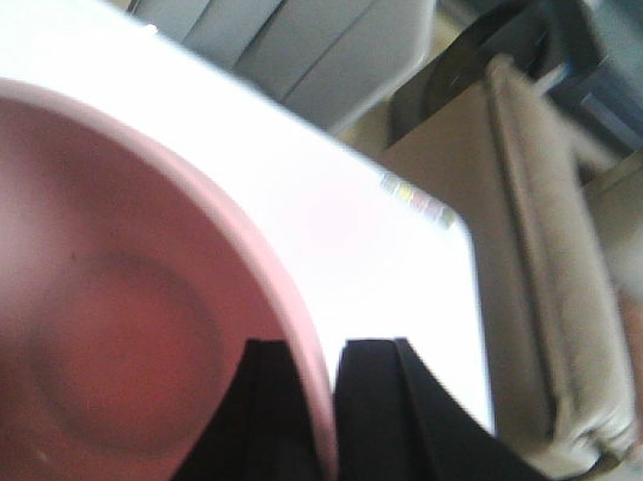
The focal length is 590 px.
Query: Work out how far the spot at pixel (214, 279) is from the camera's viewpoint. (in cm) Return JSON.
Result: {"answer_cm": 15}
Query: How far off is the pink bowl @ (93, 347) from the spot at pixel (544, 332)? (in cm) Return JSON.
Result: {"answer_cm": 111}
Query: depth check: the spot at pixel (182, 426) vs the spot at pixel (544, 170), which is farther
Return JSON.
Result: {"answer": "spot at pixel (544, 170)"}
